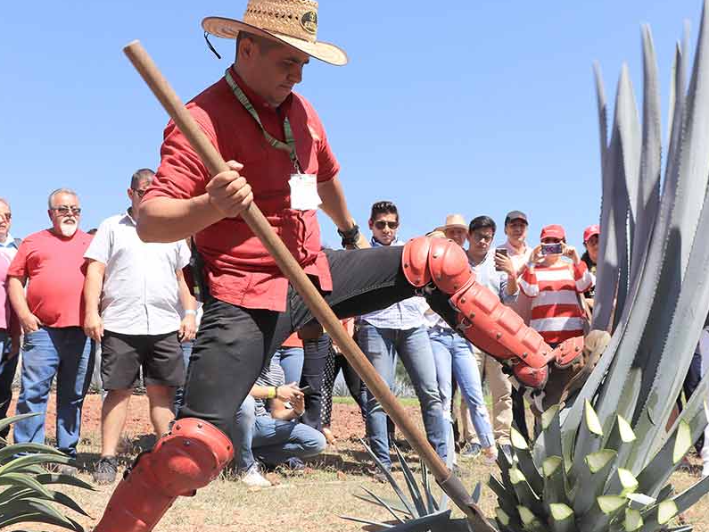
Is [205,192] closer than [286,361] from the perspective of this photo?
Yes

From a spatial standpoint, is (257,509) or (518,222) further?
(518,222)

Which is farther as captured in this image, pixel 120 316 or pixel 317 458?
pixel 317 458

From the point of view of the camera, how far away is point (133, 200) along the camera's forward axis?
6429 mm

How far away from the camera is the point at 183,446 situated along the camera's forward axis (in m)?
3.02

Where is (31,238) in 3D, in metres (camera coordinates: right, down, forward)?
(-2.36, -0.20, 6.65)

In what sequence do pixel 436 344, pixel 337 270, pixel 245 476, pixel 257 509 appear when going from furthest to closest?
1. pixel 436 344
2. pixel 245 476
3. pixel 257 509
4. pixel 337 270

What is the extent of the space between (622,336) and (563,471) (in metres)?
0.48

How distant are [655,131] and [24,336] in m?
4.93

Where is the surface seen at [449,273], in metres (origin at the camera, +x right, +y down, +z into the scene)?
(0.34, 0.03, 3.21)

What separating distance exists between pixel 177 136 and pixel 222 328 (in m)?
0.70

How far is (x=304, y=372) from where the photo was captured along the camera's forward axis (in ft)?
25.1

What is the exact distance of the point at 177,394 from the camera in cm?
677

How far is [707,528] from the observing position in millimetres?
4798

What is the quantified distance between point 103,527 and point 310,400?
15.1ft

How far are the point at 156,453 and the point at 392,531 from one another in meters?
0.83

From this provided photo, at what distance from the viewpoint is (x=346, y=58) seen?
3346mm

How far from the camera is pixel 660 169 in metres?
2.97

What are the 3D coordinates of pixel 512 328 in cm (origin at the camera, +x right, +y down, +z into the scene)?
(56, 22, 316)

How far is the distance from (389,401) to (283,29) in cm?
135

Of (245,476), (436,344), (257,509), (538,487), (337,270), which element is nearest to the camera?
(538,487)

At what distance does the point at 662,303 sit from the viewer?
2.83 meters

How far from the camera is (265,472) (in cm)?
663
